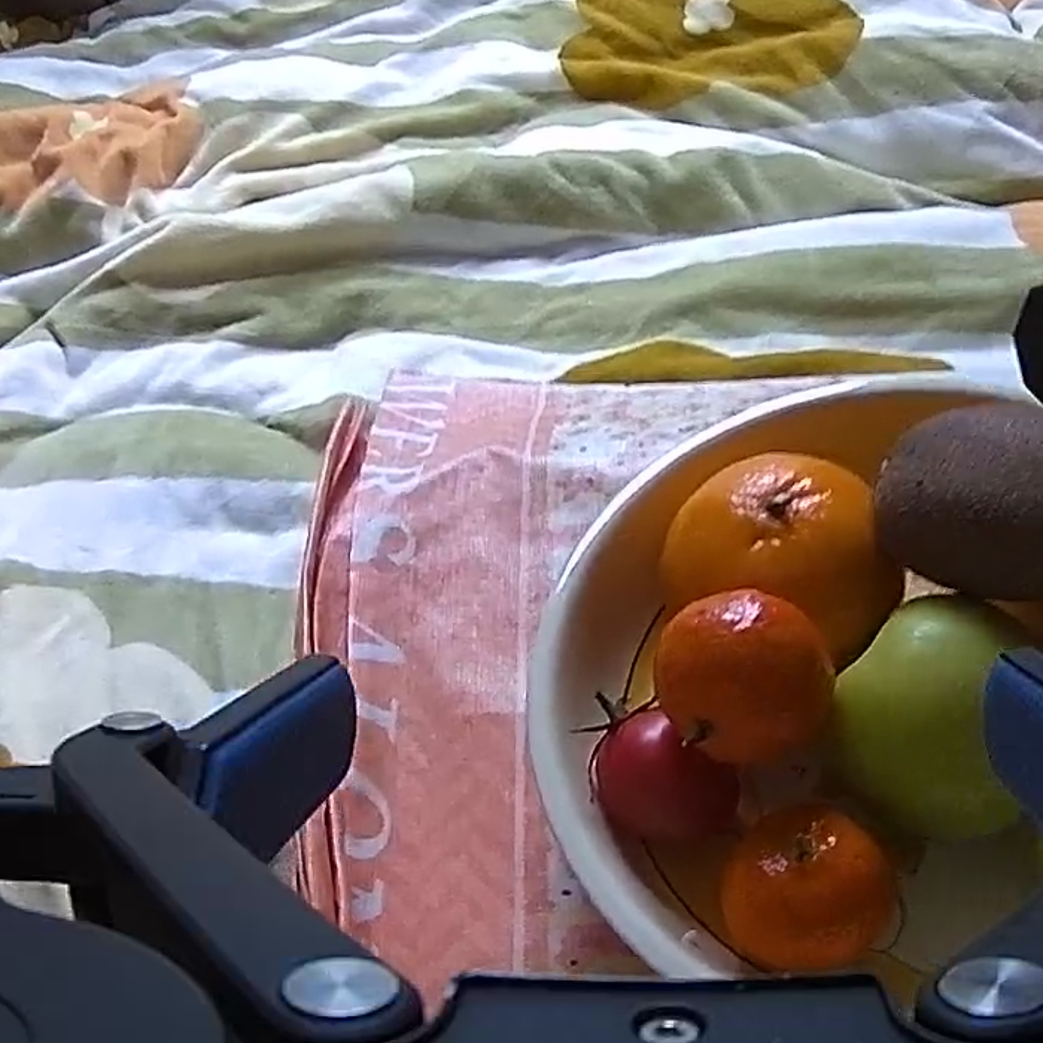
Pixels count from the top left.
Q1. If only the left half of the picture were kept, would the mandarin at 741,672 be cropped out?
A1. yes

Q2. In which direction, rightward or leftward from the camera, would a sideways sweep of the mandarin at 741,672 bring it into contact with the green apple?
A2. rightward

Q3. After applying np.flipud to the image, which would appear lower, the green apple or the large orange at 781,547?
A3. the large orange

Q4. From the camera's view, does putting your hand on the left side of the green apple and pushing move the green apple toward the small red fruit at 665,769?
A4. no

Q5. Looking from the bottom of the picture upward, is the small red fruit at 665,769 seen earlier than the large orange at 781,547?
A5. yes

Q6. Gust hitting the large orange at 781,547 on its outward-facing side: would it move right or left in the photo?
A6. left

